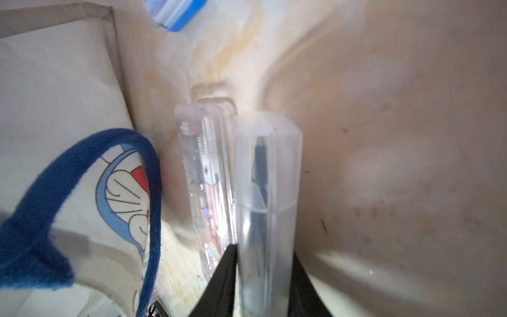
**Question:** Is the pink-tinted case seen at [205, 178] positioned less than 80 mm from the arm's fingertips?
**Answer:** yes

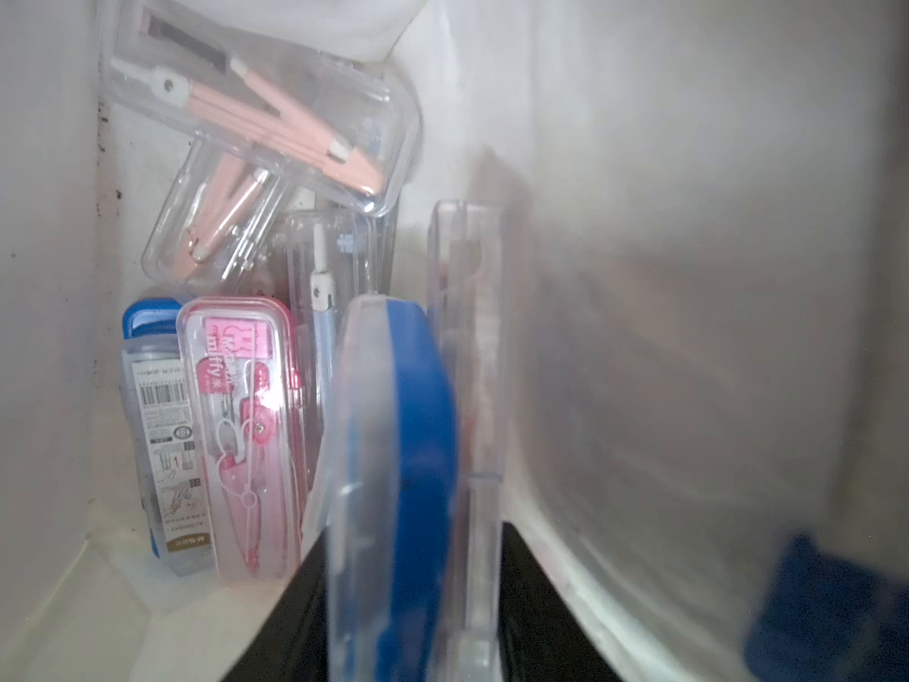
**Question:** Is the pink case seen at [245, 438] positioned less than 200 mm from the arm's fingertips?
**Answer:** yes

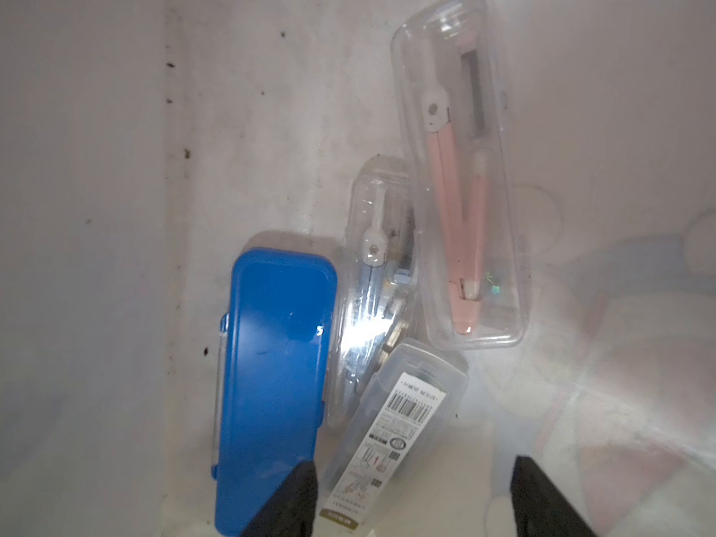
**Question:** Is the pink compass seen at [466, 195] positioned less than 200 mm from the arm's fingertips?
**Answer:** yes

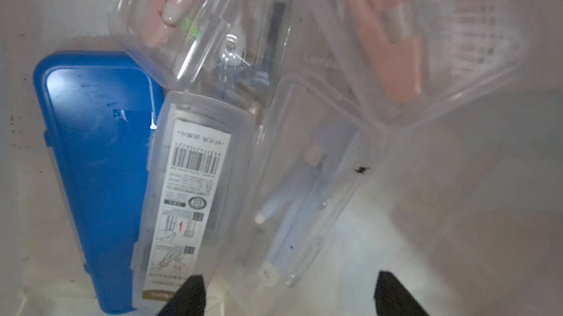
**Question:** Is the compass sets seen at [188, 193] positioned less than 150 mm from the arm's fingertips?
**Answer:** yes

